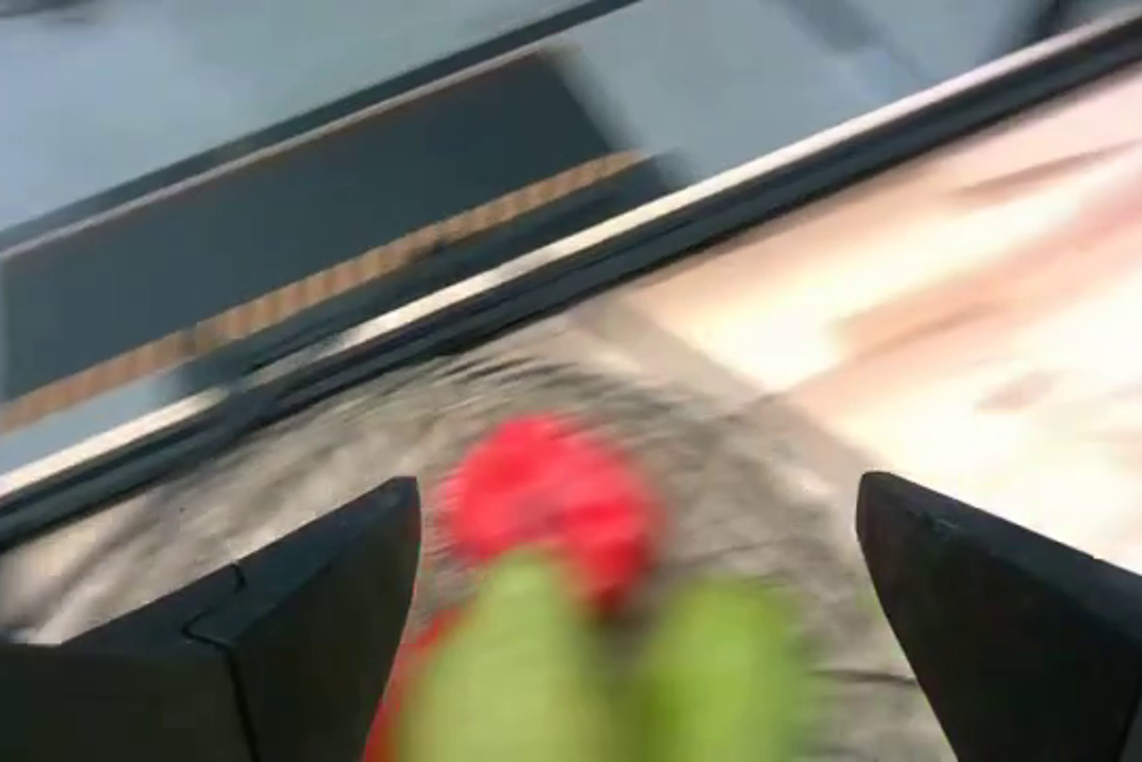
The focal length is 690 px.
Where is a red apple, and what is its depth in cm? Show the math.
Location: (553, 504)
Edges: (452, 470), (656, 540)
Span in pixels = √((656 - 452)² + (540 - 470)²) = 216 px
Real span ≈ 7.9 cm
Distance from the camera = focal length · real span / span in pixels = 690 · 7.9 / 216 = 25.2 cm
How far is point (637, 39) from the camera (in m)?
1.76
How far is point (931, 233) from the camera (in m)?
0.38
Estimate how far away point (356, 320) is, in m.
0.39
